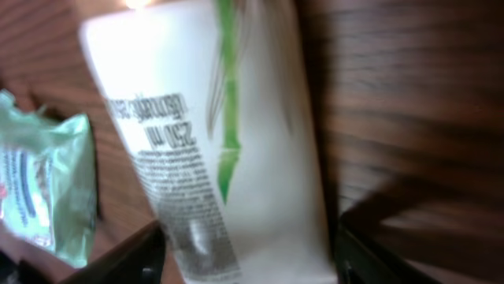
Query: Were the two exactly the same model, which would appear tinier in this gripper's view, the green snack packet seen at (x=48, y=184) or the white Pantene tube seen at (x=194, y=59)?
Result: The green snack packet.
Query: Want the green snack packet seen at (x=48, y=184) farther from the image centre? Push it from which side, left or right?
Result: Right.
Query: If the green snack packet seen at (x=48, y=184) were knocked directly away from the white Pantene tube seen at (x=194, y=59), would it slide toward the right or left edge of the picture?
Result: Left.
Query: Taking the top-left corner as the origin, which would have the minimum y pixel coordinate, the green snack packet seen at (x=48, y=184) or the white Pantene tube seen at (x=194, y=59)?
Result: The white Pantene tube.
